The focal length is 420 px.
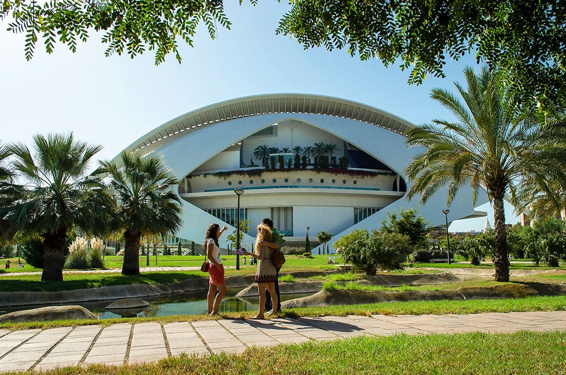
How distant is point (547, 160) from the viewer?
13.2 meters

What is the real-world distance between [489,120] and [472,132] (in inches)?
36.1

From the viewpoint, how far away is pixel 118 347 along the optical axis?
4.46m

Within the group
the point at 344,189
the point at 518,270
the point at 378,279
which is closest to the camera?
the point at 378,279

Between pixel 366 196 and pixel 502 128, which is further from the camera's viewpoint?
pixel 366 196

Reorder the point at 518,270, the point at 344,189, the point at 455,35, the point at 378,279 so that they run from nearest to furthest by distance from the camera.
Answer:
1. the point at 455,35
2. the point at 378,279
3. the point at 518,270
4. the point at 344,189

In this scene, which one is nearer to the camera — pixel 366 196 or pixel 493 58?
pixel 493 58

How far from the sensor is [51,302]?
11562 mm

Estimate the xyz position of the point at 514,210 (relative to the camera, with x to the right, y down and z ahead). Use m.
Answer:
(11.84, 1.19, 21.61)

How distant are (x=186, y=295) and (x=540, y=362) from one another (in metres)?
11.2

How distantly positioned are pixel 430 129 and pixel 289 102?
127 feet

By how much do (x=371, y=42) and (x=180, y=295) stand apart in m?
10.9

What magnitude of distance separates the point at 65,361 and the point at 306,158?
43.9 metres

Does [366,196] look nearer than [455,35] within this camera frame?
No

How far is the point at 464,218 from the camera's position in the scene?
156 ft

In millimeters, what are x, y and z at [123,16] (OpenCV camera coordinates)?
(-1581, -1690, 4180)

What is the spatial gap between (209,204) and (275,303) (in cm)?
4181

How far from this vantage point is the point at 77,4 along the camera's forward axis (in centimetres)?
395

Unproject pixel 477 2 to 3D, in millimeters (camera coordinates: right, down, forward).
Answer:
(1863, -1772, 4039)

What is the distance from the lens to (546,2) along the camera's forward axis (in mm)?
4207

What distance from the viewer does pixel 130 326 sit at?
5598 mm

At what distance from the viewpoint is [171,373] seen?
11.2 ft

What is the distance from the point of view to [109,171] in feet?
53.1
